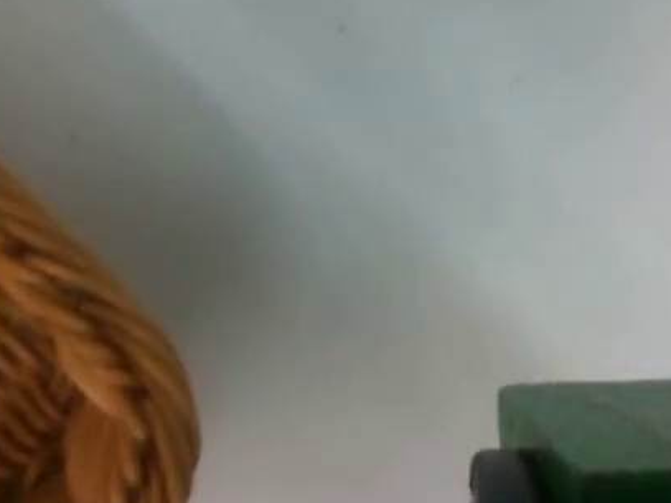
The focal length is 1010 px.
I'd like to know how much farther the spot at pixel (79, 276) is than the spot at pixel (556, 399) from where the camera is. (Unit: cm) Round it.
Approximately 6 centimetres

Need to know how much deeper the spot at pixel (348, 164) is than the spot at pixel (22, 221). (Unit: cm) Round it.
Approximately 6 centimetres

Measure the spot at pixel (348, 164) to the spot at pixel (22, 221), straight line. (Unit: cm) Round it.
Approximately 9 centimetres

